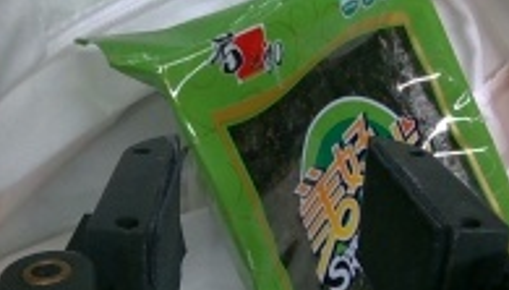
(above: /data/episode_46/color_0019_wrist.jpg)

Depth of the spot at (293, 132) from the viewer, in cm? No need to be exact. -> 15 centimeters
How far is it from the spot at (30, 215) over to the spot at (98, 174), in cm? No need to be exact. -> 3 centimeters
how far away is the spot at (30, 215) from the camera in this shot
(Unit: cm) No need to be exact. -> 18 centimeters
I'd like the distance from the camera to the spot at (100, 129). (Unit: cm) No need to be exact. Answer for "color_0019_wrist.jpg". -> 19 centimeters
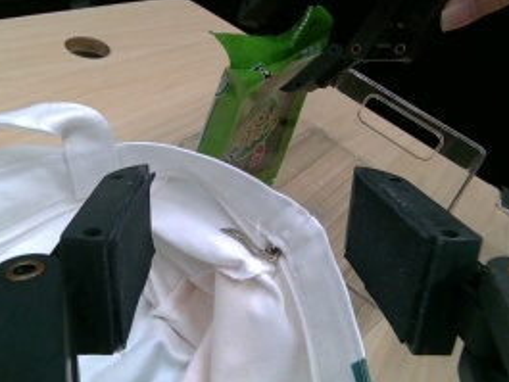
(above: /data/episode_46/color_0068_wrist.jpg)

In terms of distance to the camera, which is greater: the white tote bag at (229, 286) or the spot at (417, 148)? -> the spot at (417, 148)
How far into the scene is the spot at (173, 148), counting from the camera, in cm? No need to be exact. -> 20 centimeters
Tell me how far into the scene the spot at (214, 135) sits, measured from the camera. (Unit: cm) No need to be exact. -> 24 centimeters
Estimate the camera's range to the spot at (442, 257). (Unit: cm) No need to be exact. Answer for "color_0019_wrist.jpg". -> 8 centimeters
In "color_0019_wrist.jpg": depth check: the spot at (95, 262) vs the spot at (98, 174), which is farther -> the spot at (98, 174)
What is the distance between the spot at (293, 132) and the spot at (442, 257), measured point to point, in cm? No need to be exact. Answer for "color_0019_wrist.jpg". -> 7 centimeters
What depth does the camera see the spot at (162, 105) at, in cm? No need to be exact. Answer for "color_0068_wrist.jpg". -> 42 centimeters
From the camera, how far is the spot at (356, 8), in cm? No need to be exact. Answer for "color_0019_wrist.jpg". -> 17 centimeters
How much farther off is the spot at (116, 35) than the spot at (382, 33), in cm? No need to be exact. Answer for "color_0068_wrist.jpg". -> 27 centimeters
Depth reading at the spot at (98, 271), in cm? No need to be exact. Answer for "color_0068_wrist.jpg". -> 7 centimeters
